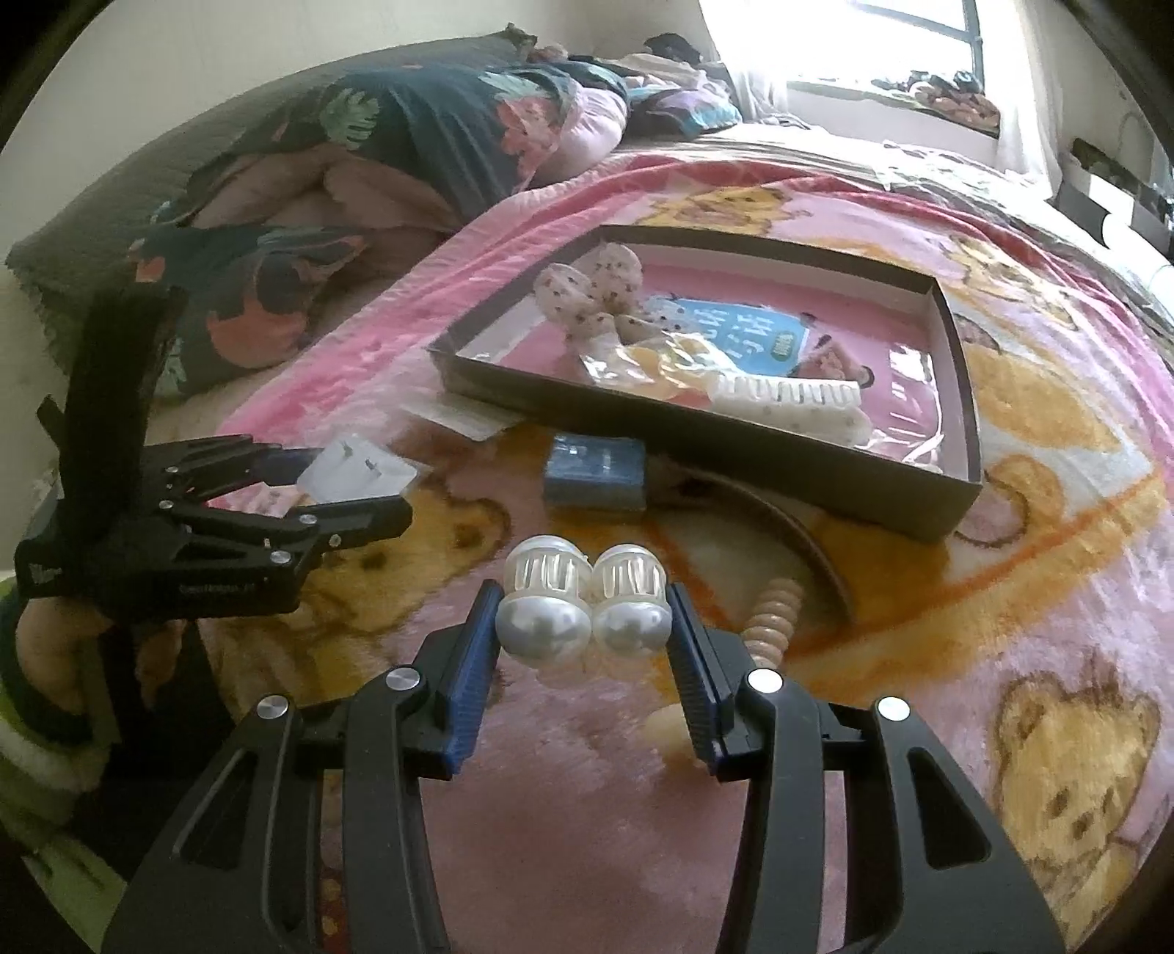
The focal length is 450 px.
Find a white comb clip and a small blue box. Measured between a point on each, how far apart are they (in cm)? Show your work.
White comb clip: pixel (817, 409), depth ≈ 16.9 cm
Small blue box: pixel (588, 472), depth ≈ 18.6 cm
Gap across the image ≈ 9.9 cm
Depth gap = 18.6 - 16.9 = 1.7 cm
Distance = √(gap across the image² + depth gap²) = √(9.9² + 1.7²) = 10.0 cm
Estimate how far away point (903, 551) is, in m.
0.159
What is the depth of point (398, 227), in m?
0.543
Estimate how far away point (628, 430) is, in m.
0.210
